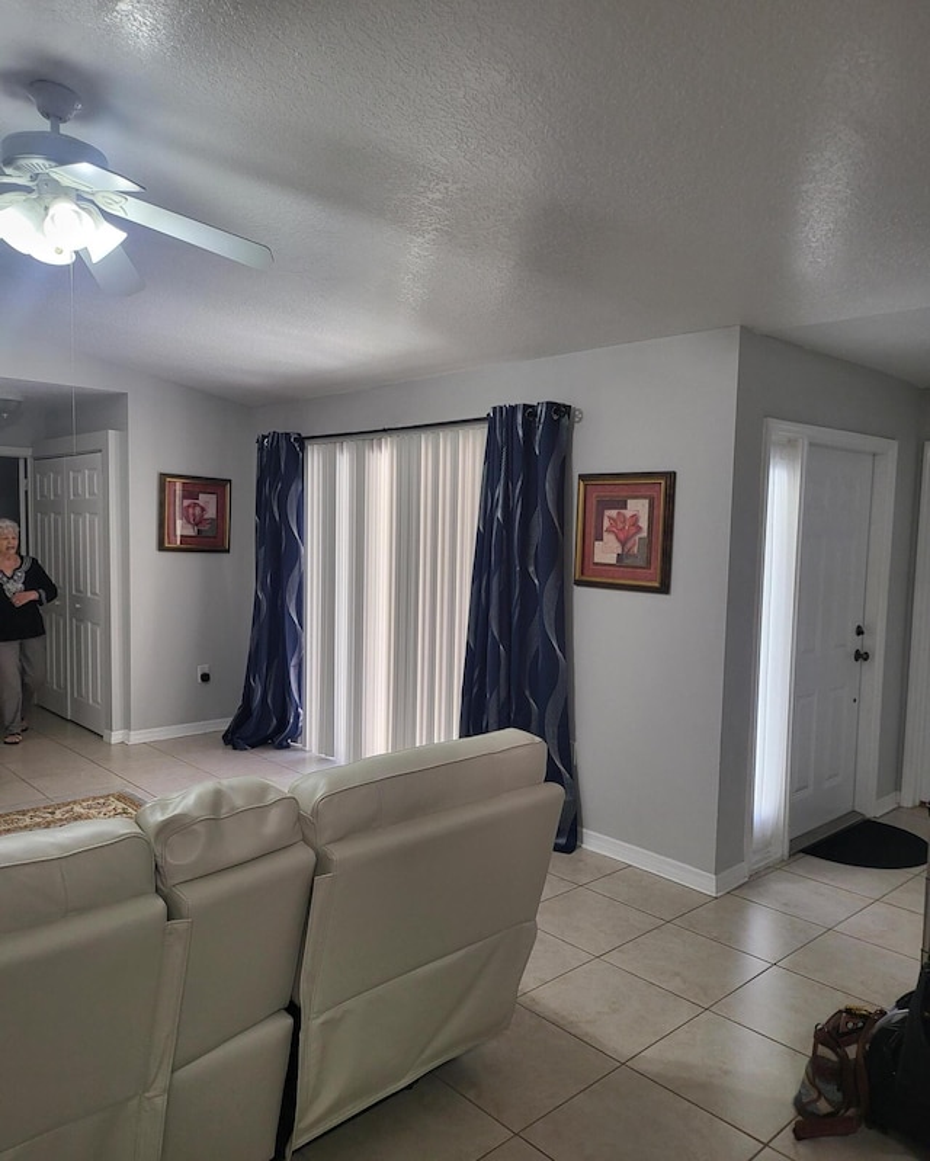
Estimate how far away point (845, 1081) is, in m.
2.277
